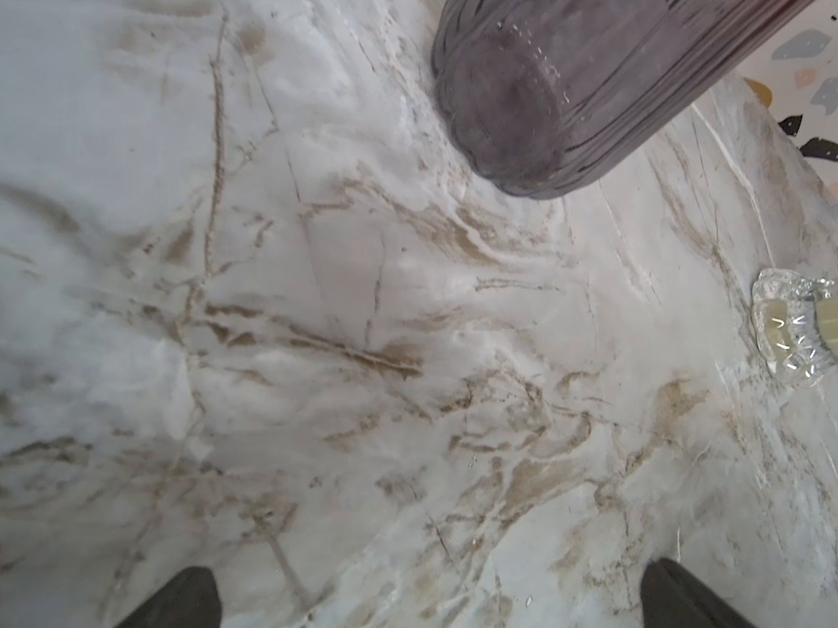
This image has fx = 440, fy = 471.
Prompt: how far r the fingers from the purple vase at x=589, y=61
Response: ~16.4 cm

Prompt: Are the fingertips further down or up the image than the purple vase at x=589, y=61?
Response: down

